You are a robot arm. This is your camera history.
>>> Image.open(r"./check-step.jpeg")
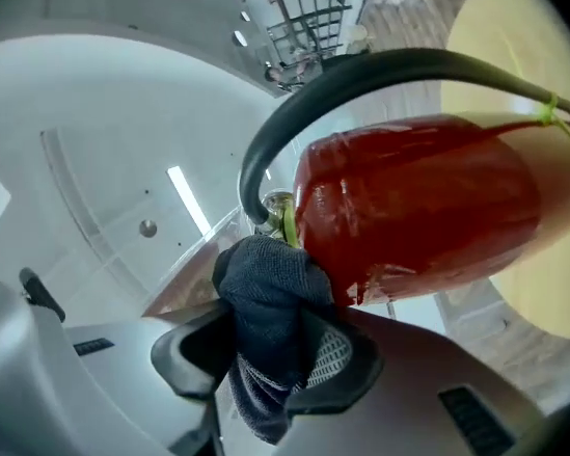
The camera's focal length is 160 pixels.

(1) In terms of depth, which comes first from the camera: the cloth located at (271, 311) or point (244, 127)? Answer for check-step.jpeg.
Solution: The cloth located at (271, 311)
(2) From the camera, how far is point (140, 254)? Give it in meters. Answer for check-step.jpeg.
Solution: 1.77 m
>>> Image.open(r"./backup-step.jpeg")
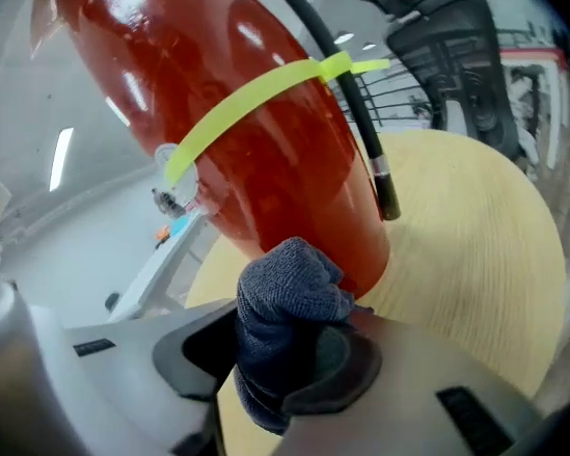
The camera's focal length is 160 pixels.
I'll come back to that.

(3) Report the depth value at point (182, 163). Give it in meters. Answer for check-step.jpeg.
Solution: 2.71 m
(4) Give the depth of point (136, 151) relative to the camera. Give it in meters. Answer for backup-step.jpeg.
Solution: 3.62 m
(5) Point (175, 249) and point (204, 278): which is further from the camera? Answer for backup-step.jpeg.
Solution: Point (175, 249)
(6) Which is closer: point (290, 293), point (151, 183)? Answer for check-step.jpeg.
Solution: Point (290, 293)
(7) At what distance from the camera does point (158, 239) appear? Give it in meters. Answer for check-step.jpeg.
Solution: 2.11 m
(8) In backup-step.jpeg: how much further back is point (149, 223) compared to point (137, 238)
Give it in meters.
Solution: 0.56 m
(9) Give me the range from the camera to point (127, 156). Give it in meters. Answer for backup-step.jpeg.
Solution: 3.23 m
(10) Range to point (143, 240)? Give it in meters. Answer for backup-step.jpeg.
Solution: 3.44 m
